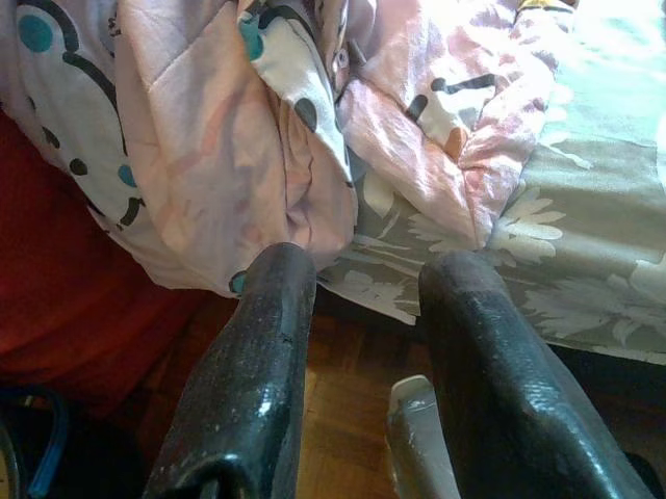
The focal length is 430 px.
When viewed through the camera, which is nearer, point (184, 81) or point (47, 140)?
point (184, 81)

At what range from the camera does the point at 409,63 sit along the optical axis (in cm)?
31.0

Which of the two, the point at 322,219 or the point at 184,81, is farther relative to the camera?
the point at 322,219

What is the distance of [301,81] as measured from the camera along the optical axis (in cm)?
28.4

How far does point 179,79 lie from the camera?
0.289 metres

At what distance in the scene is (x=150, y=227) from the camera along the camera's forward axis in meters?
0.426

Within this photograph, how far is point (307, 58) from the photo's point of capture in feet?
0.944

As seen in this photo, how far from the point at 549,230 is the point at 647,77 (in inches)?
5.53

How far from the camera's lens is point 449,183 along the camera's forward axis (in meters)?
0.300

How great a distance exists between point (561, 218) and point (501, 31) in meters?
0.153

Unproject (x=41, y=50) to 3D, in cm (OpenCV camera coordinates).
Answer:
(-23.7, -16.2, 34.5)

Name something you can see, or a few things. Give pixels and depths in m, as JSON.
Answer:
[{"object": "wood floor", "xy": [344, 385], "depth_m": 0.679}]

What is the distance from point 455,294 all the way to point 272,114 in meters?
0.261

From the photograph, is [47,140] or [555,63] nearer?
[555,63]

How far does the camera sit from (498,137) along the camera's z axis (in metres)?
0.296

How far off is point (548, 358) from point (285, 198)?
28.7 centimetres

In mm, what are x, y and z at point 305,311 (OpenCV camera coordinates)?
(-5, 12, 77)

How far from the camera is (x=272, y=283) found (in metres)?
0.077
